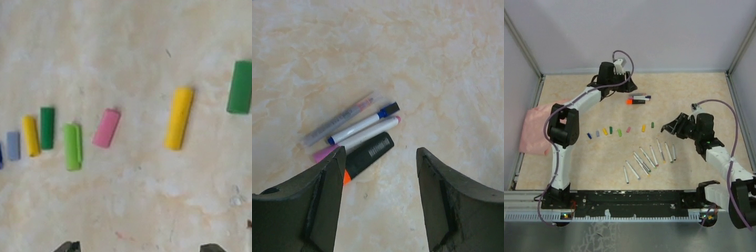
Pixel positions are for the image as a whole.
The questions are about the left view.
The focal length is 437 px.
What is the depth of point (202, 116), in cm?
28.5
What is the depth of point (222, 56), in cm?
27.5
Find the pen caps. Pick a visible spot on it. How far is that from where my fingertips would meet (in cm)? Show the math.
Where the fingertips would meet: at (142, 250), depth: about 14.9 cm
Pen caps: at (179, 118), depth: about 28.9 cm
Forward = object depth - fingertip depth = 28.9 - 14.9 = 14.0 cm
Right of the fingertips: about 2.1 cm
Down from the fingertips: about -6.9 cm
Total distance = sqrt(forward^2 + right^2 + down^2) = sqrt(14.0^2 + 2.1^2 + (-6.9)^2) = 15.7 cm
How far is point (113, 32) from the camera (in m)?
0.35
